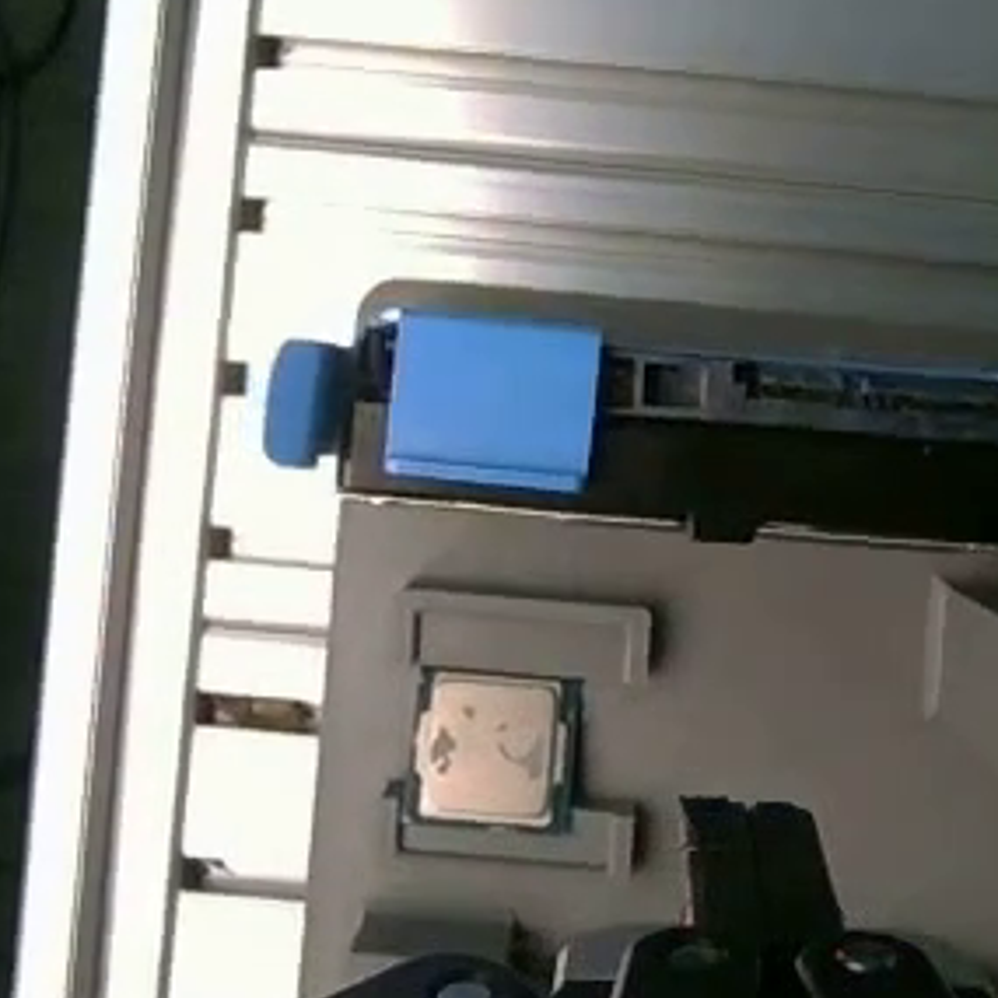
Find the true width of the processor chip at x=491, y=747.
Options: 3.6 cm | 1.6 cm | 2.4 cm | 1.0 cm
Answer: 3.6 cm
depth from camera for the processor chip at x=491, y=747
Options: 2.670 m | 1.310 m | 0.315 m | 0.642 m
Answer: 0.315 m
